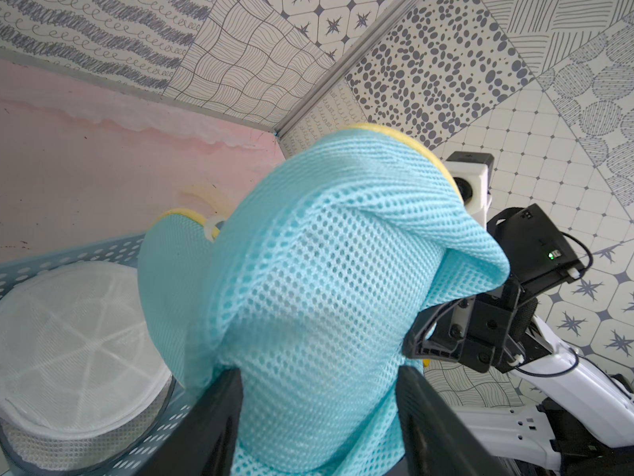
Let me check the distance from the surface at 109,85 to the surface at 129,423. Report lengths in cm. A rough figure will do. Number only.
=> 53
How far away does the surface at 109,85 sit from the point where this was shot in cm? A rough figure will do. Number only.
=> 50
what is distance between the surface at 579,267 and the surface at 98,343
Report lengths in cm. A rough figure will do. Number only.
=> 48
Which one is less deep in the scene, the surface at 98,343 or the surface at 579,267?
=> surface at 579,267
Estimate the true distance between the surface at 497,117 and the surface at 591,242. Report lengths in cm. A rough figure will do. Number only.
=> 31
